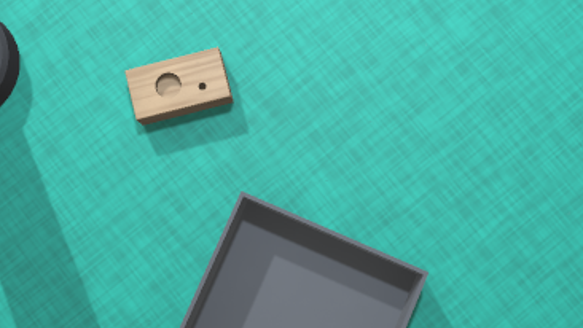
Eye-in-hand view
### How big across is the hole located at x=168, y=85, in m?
About 0.019 m.

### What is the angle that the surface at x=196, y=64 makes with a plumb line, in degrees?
About 90 deg.

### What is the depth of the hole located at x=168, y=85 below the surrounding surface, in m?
About 0.006 m.

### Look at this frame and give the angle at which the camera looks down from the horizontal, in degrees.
About 80 deg.

